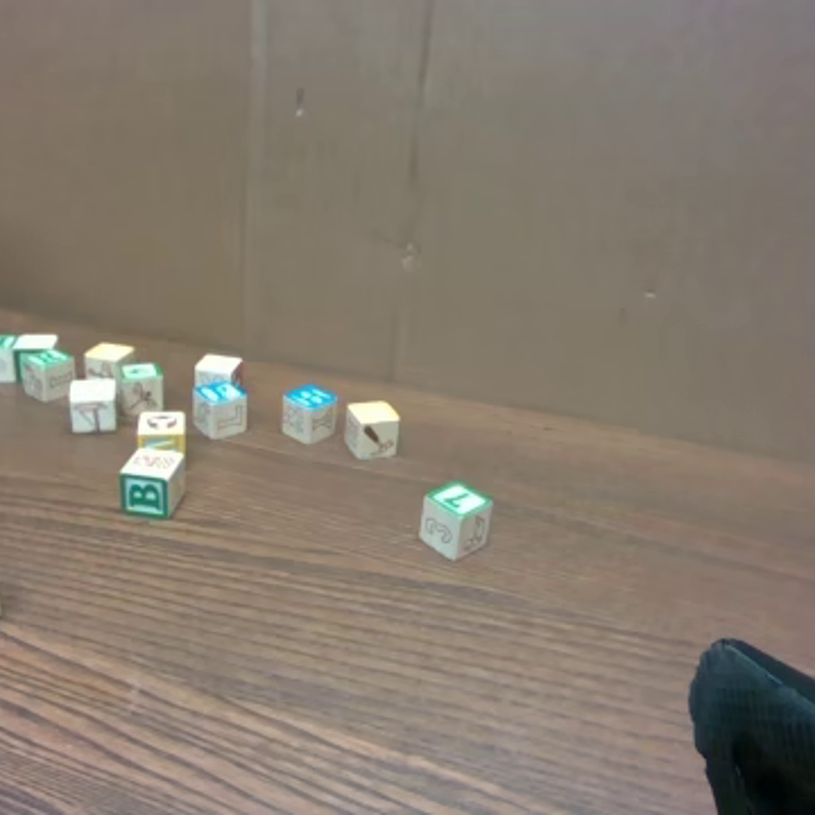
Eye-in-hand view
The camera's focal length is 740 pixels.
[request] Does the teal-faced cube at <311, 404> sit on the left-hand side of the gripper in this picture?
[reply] yes
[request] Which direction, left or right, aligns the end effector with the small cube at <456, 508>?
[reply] right
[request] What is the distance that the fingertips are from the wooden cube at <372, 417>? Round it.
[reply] 0.43 meters
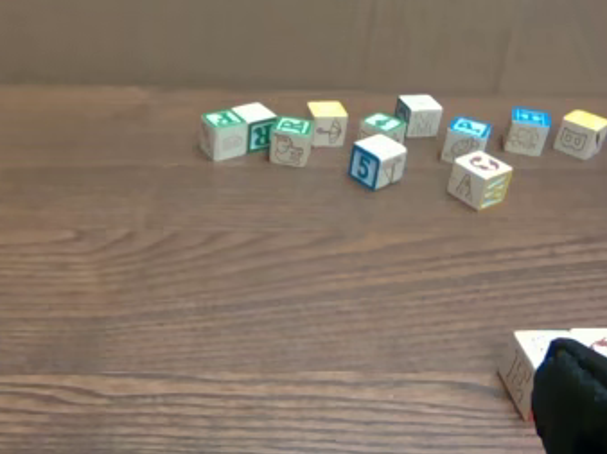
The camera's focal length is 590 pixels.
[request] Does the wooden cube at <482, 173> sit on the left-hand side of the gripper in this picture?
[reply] no
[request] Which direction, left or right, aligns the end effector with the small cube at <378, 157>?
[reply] right
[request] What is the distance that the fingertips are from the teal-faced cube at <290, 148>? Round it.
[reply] 0.39 meters
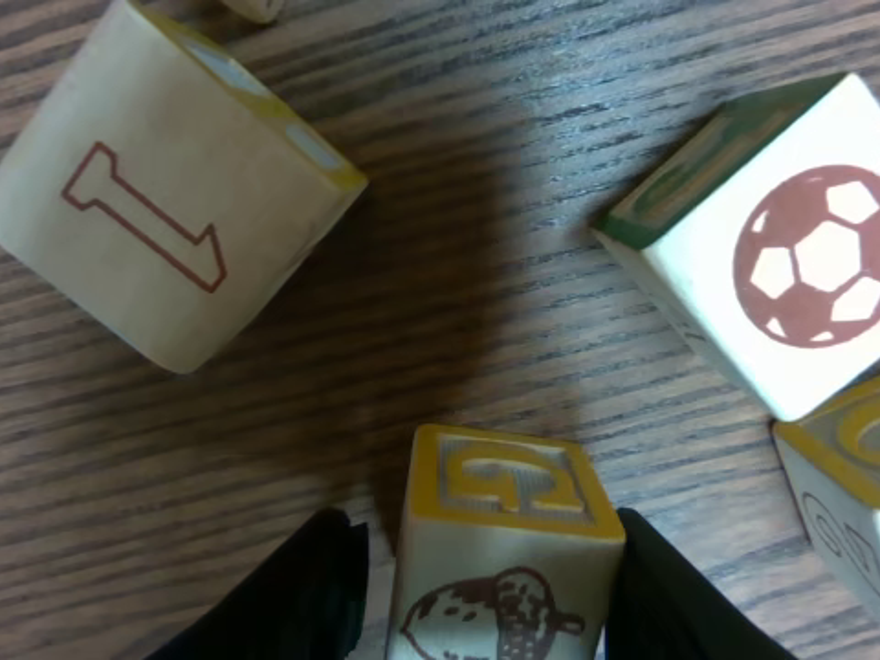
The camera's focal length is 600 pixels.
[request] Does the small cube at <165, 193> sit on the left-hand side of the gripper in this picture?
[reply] yes
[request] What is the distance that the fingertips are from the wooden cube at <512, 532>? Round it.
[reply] 0.02 meters
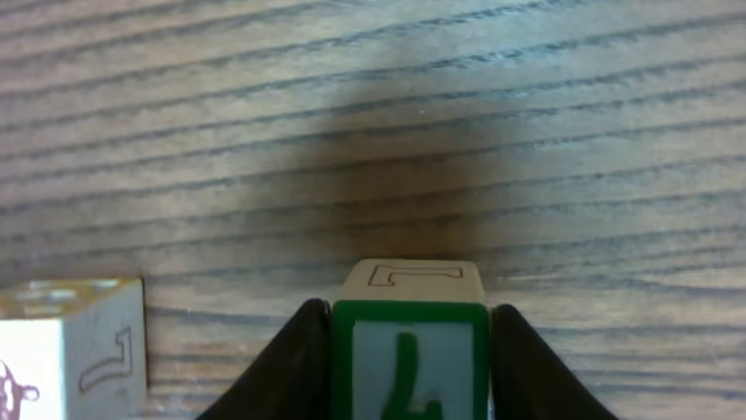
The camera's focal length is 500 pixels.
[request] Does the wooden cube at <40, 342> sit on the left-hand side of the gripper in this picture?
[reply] yes
